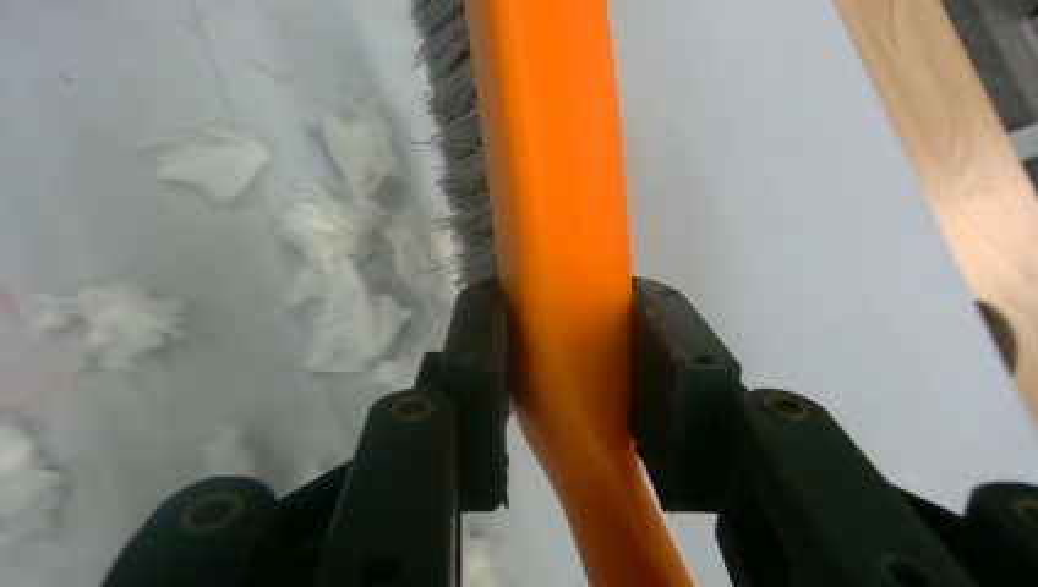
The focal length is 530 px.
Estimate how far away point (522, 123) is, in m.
0.087
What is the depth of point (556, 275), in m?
0.090
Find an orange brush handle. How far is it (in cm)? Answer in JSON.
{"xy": [542, 57], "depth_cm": 8.5}
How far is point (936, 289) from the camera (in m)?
0.263
